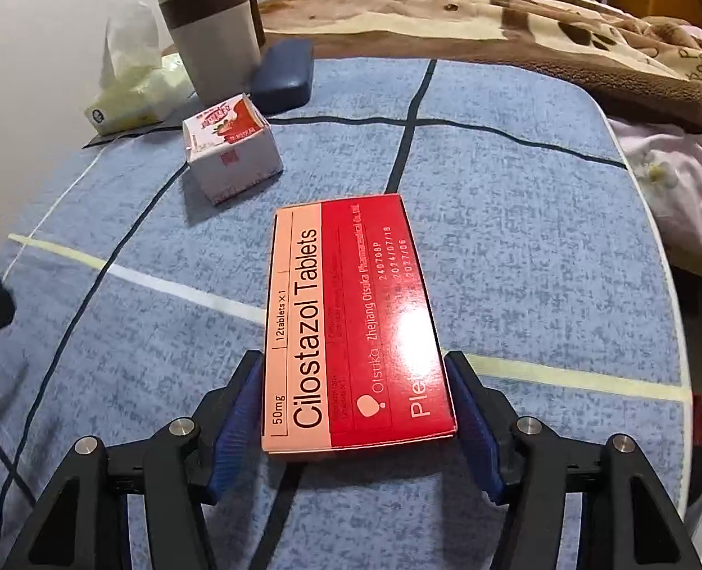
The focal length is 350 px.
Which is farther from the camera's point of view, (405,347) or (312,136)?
(312,136)

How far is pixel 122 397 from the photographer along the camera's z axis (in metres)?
0.133

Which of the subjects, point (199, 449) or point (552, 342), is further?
point (552, 342)

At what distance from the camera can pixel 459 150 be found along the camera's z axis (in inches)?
7.60

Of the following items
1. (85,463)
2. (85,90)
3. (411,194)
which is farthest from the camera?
(85,90)

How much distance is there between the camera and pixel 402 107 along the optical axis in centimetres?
23.1

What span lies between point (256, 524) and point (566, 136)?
11.17 inches

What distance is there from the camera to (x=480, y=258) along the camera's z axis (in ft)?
0.488

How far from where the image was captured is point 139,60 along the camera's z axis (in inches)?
10.42

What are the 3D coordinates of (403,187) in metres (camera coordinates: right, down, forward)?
(0.028, -0.053, 0.182)

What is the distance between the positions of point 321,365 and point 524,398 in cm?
7.5

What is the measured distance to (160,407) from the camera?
13.0 cm

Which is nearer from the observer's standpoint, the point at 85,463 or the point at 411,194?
the point at 85,463

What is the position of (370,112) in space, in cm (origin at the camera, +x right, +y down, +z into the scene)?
(1.5, -12.7, 23.2)

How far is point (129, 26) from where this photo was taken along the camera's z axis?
23.1cm

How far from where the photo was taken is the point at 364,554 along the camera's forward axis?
0.091 m

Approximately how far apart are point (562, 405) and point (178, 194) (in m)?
0.250

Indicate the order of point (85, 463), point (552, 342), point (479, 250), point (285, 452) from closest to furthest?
point (85, 463), point (285, 452), point (552, 342), point (479, 250)

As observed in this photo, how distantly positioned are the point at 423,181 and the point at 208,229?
0.125m

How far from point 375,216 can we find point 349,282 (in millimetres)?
37

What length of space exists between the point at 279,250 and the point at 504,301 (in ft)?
0.320

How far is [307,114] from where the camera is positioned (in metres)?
0.242

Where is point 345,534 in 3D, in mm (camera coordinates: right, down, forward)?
(-2, 85, 96)
